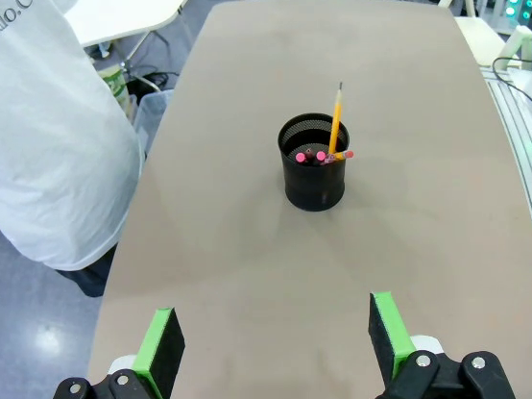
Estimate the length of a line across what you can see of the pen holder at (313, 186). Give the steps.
Real span ≈ 12.5 cm
Opposite edges: (305, 113), (320, 210)
Apparent span = sqrt((320 - 305)^2 + (210 - 113)^2) = 98 px
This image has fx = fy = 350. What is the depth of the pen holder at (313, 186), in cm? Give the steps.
Distance from the camera = focal length * real span / apparent span = 350 * 12.5 / 98 = 44.6 cm
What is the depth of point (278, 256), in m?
0.436
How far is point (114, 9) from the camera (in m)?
0.911
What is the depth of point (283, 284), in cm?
41.7
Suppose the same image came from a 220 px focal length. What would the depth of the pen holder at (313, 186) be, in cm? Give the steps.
Distance from the camera = focal length * real span / apparent span = 220 * 12.5 / 98 = 28.1 cm
